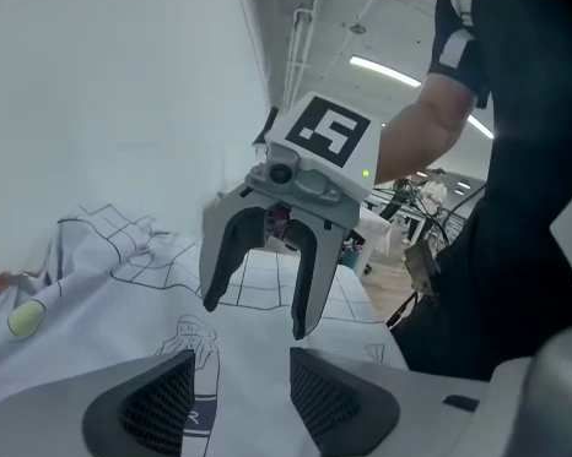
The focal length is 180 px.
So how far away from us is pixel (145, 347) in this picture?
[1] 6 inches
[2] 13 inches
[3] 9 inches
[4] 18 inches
[1] 6 inches
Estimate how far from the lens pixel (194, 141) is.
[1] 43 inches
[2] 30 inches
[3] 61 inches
[2] 30 inches
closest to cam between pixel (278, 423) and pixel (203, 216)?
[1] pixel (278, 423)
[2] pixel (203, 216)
[1] pixel (278, 423)
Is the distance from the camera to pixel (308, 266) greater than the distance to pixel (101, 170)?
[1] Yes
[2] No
[2] No
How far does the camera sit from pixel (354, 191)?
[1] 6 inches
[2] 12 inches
[1] 6 inches
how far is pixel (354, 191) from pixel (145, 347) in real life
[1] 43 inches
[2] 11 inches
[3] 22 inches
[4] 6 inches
[2] 11 inches
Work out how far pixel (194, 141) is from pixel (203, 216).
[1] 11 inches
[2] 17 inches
[2] 17 inches
